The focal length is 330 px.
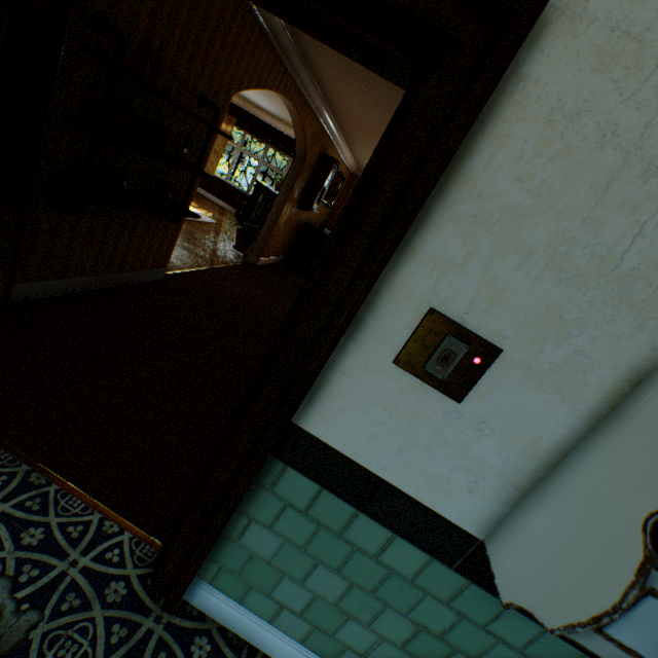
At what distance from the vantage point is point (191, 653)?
139 centimetres

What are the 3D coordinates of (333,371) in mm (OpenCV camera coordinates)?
(16, 146, 1123)

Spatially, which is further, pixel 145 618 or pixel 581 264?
pixel 145 618

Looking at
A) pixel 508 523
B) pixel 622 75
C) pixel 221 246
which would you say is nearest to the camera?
pixel 622 75

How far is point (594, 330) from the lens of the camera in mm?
938

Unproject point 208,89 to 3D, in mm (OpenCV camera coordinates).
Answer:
(-1175, -2326, 3201)

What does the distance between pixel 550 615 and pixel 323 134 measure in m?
7.28

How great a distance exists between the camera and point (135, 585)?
149 centimetres

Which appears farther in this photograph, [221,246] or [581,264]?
[221,246]

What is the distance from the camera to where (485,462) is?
110cm

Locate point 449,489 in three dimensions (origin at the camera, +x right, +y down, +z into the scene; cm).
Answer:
(42, 56, 115)

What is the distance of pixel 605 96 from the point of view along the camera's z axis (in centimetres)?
81

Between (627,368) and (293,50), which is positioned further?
(293,50)

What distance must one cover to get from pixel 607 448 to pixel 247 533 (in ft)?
4.32

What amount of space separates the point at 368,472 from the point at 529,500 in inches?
20.8

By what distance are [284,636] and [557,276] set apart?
6.02 ft

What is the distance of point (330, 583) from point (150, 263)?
3.75 meters

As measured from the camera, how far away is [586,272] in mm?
907

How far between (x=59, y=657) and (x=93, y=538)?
0.43 meters

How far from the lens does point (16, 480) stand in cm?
160

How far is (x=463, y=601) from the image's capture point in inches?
49.3

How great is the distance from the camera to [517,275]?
3.09ft

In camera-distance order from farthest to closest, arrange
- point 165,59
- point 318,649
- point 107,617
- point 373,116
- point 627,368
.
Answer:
point 373,116 → point 165,59 → point 318,649 → point 107,617 → point 627,368
